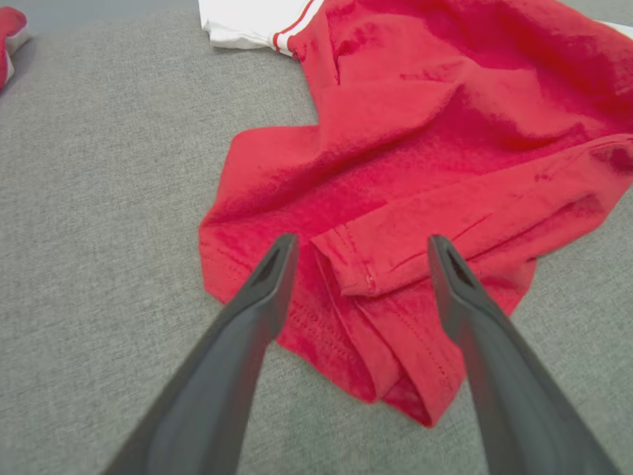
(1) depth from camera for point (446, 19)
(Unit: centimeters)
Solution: 22.0
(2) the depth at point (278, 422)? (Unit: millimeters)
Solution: 133
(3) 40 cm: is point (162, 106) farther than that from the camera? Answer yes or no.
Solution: no
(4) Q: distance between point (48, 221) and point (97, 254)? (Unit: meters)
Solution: 0.038
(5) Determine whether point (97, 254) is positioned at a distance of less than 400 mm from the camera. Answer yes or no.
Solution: yes
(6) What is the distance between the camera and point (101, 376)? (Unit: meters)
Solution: 0.142
